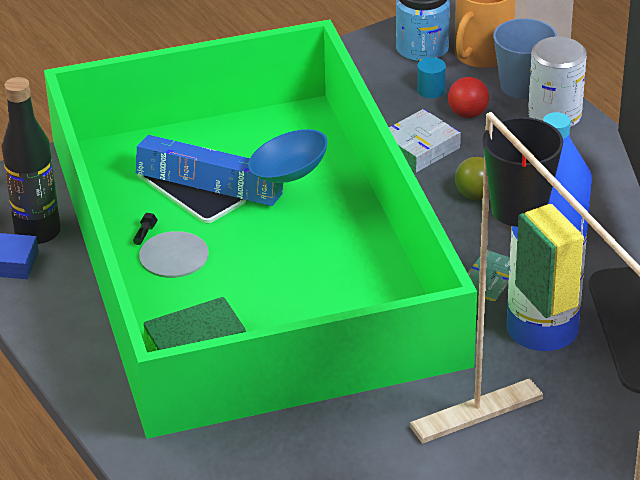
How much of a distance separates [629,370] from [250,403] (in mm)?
450

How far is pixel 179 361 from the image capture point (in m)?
2.220

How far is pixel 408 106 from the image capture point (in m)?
2.775

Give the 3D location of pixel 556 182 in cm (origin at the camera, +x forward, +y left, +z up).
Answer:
(193.4, -23.1, 5.6)

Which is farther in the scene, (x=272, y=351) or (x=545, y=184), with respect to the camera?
(x=272, y=351)

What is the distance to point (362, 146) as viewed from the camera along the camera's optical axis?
8.654ft

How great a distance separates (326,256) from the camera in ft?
8.271

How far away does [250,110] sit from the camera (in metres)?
2.770

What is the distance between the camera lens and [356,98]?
8.589 feet

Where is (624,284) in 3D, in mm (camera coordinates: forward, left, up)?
(2457, -378, -55)

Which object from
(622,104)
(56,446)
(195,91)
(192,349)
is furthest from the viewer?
(56,446)

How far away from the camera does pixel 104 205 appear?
2611 millimetres

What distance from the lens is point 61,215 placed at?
260.1 centimetres

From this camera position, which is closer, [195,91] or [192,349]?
[192,349]

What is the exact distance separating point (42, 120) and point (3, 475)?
1063 mm

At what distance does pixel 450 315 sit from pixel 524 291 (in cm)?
31.5

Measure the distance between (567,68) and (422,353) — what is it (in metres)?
0.537

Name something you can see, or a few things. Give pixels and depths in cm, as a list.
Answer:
- mug (479, 29): 280.4 cm
- coaster (173, 254): 252.4 cm
